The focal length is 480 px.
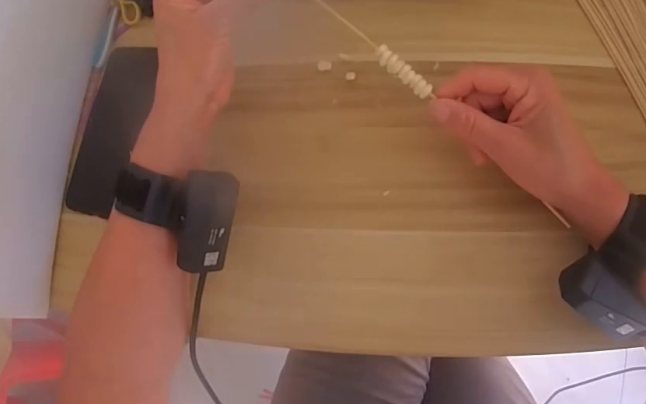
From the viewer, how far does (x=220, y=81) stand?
1.074ft

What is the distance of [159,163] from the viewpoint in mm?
318

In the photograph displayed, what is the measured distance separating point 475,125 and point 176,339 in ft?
0.852

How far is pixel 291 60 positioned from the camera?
39.3 centimetres

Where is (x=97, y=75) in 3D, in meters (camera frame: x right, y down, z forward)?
(-0.231, -0.126, 0.435)

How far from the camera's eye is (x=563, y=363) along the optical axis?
1016 millimetres

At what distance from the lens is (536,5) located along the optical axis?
371 mm

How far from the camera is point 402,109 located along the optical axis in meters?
0.368

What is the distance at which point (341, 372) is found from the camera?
0.437 meters

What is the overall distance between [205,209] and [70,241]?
17.8 centimetres

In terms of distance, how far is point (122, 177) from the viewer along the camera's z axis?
316mm

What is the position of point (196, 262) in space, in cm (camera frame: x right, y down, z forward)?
(-8.6, 4.2, 31.7)

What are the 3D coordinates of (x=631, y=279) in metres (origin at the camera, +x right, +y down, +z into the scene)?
(0.198, 0.053, 0.258)

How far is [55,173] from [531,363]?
1.081 metres

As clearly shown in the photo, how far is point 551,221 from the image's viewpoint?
1.065ft

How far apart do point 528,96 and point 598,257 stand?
0.367 ft
